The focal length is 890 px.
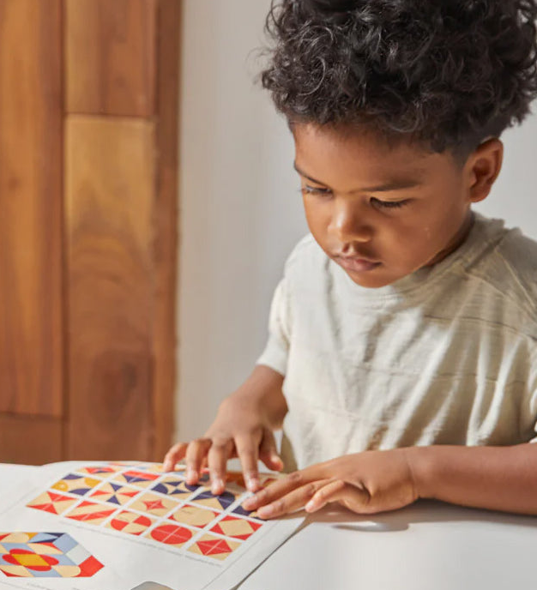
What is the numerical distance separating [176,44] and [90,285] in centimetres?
45

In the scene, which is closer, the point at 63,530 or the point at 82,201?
the point at 63,530

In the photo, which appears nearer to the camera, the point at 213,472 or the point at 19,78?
the point at 213,472

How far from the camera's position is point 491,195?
4.65 feet

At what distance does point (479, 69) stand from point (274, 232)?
813 millimetres

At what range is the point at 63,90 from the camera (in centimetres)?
153

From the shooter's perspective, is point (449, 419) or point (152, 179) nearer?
point (449, 419)

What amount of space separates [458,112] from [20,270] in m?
1.03

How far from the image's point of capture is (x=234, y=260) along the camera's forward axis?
64.5 inches

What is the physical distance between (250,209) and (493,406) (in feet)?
2.63

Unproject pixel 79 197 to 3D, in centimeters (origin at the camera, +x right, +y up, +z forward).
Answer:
(-34, 17, 157)

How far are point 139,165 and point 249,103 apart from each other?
22 centimetres

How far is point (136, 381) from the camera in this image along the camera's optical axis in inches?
65.2

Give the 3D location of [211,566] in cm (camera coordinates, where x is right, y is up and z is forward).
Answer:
(-4, -20, 64)

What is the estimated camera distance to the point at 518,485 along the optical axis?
0.77 meters

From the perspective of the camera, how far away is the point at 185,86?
1.57m

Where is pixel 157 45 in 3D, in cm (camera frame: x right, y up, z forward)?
(-19, 42, 150)

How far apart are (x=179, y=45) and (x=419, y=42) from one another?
2.77ft

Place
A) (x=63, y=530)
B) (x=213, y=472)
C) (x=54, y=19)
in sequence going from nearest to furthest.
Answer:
(x=63, y=530), (x=213, y=472), (x=54, y=19)

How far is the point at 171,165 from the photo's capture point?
1.59 metres

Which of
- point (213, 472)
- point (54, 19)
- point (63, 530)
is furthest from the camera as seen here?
point (54, 19)

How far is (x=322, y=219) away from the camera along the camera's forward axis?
842 millimetres

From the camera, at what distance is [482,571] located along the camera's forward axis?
656 mm
